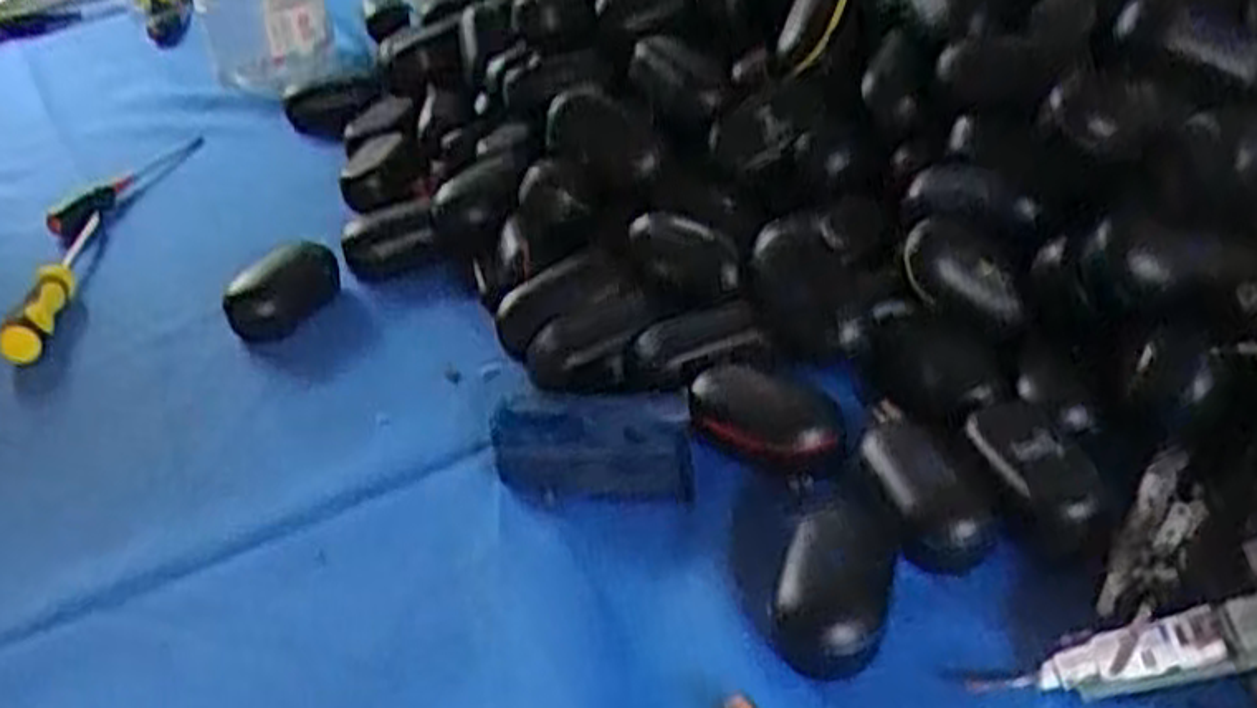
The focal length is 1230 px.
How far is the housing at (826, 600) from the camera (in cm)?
41.6
